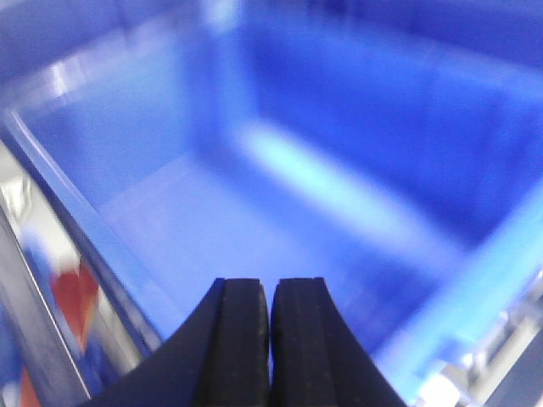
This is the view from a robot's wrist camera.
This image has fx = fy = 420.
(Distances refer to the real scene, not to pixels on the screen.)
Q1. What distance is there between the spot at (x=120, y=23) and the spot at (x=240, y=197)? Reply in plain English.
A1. Going straight from the spot at (x=120, y=23) to the spot at (x=240, y=197) covers 284mm.

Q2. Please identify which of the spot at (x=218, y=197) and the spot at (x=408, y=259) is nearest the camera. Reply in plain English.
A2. Of the spot at (x=218, y=197) and the spot at (x=408, y=259), nearest the camera position is the spot at (x=408, y=259).

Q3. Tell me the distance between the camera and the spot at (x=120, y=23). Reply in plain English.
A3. The spot at (x=120, y=23) sits 560mm from the camera.

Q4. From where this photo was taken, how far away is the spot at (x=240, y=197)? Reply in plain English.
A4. The range from the camera to the spot at (x=240, y=197) is 517mm.

